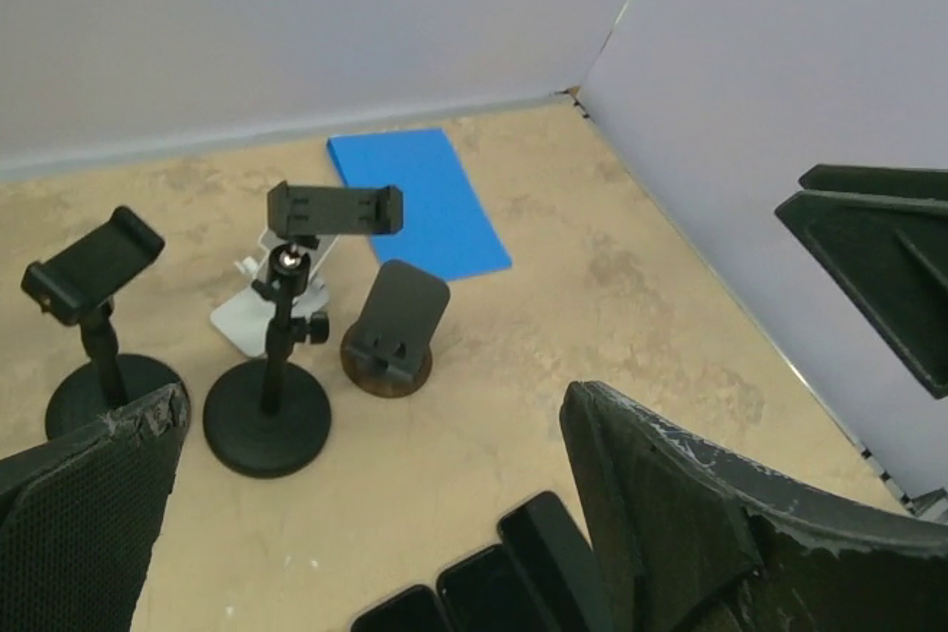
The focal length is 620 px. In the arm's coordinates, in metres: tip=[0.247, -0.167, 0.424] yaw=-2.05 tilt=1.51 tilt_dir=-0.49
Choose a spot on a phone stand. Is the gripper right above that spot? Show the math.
Phone stand: pixel (71, 284)
Going straight down, the gripper lands: below the image
Offset right in the image ≈ -0.143 m
Offset up in the image ≈ 0.136 m
Image right, in the arm's axes = (cos(yaw), sin(yaw)) = (cos(-2.05), sin(-2.05)) = (-0.461, -0.887)
Image up, in the arm's axes = (-sin(yaw), cos(yaw)) = (0.887, -0.461)
Move = offset right × image right + offset up × image up = -0.143 × (-0.461, -0.887) + 0.136 × (0.887, -0.461) = (0.187, 0.064) m
New position = tip + move = (0.247, -0.167) + (0.187, 0.064) = (0.434, -0.103) m
Length of the move = √(0.187² + 0.064²) = 0.198 m
Lined up (within 0.02 m)? 0.198 ≥ 0.02, so no
